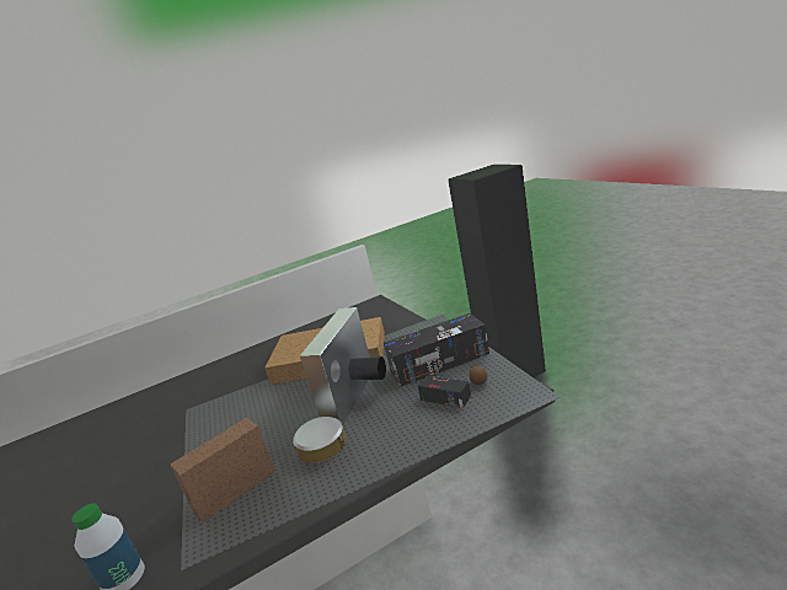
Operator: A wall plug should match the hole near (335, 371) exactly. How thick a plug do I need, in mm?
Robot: 37
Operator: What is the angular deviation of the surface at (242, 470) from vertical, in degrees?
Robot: 0
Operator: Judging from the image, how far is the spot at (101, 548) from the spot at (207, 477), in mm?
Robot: 151
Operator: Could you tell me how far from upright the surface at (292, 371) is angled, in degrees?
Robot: 0
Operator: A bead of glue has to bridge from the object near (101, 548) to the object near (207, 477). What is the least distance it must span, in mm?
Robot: 86
